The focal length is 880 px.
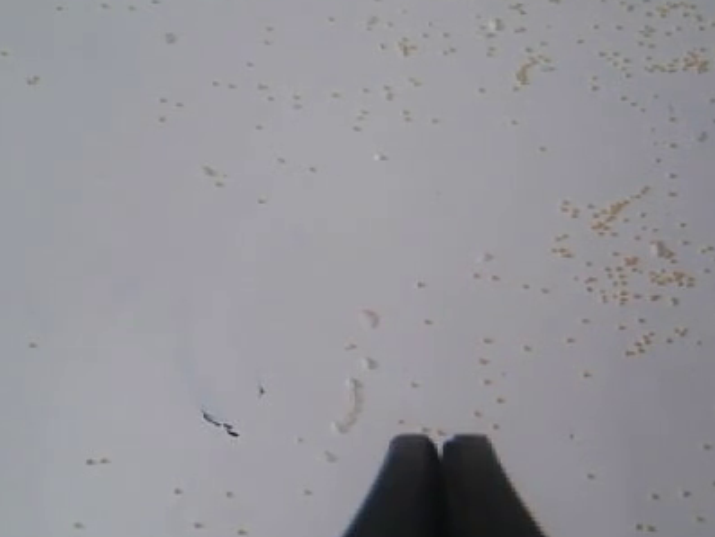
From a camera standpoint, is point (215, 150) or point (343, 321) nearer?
point (343, 321)

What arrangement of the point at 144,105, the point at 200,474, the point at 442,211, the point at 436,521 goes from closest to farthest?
the point at 436,521
the point at 200,474
the point at 442,211
the point at 144,105

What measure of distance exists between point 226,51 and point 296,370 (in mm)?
126

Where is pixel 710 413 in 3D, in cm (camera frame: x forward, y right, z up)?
(28.8, 11.7, -4.8)

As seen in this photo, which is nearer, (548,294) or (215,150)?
(548,294)

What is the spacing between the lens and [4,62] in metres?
0.345

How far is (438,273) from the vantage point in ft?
1.013

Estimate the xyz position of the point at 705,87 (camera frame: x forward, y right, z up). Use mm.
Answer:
(322, 129, 67)

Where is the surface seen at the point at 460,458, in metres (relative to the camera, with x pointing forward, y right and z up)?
(0.109, 0.013, -0.023)

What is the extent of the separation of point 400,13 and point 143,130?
4.18 inches

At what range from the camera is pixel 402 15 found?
340 millimetres

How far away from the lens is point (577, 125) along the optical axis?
0.321m

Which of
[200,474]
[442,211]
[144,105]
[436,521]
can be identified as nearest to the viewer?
[436,521]

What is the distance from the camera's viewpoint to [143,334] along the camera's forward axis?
1.016 ft

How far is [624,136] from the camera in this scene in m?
0.319

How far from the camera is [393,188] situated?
31.9 centimetres

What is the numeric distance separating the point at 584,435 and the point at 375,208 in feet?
0.351

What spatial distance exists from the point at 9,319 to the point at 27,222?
35 mm

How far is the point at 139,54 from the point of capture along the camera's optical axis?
0.342 meters

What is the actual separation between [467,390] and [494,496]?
0.201 metres

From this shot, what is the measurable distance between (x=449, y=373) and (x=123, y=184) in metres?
0.135

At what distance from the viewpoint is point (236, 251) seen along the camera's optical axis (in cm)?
31.6

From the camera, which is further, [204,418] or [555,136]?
[555,136]
